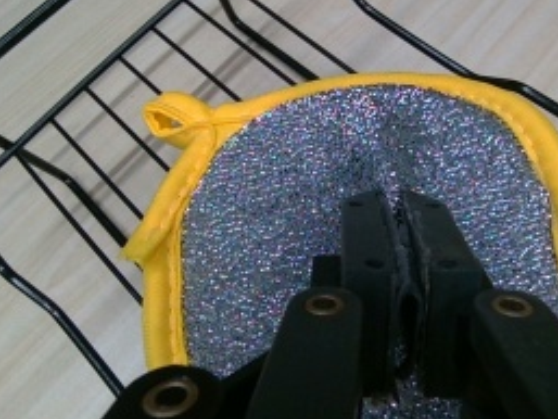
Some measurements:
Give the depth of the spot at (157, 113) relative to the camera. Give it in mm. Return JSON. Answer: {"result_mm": 173}
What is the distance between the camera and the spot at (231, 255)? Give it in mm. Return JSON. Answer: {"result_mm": 134}
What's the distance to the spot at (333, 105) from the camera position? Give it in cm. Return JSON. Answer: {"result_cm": 14.0}
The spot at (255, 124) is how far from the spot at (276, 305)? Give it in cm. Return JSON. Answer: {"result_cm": 5.6}
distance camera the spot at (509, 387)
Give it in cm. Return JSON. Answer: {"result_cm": 5.6}
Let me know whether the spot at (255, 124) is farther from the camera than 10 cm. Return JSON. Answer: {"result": true}
